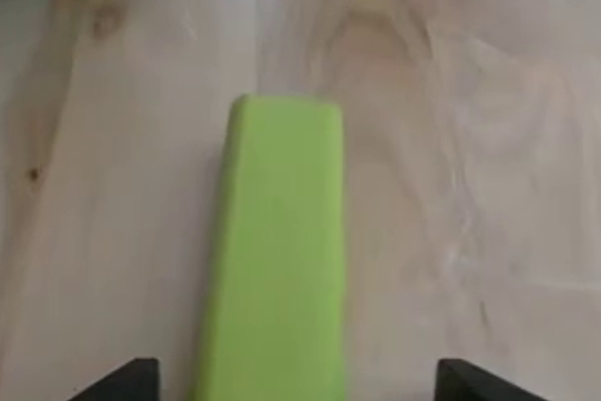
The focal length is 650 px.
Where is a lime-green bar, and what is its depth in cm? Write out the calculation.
Position in the image: (273, 279)
Edge pixels: (212, 277), (343, 290)
Apparent size = √((343 - 212)² + (290 - 277)²) = 132 px
Physical size ≈ 2.3 cm
Distance from the camera = focal length × physical size / apparent size = 650 × 2.3 / 132 = 11.3 cm
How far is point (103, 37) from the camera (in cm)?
16.7
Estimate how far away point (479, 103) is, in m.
0.160
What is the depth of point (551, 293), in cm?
12.9
